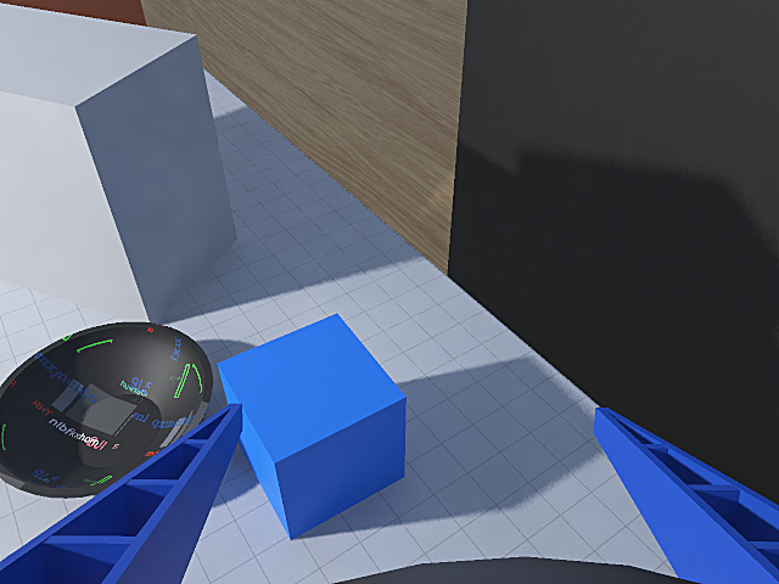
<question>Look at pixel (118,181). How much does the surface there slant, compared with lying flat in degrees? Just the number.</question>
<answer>90</answer>
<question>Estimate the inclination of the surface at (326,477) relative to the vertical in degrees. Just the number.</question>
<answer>0</answer>
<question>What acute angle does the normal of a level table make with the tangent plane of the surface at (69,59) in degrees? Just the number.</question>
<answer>90</answer>
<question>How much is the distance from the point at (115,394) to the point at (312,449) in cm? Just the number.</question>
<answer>11</answer>
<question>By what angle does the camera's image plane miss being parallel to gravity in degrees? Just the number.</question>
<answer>42</answer>
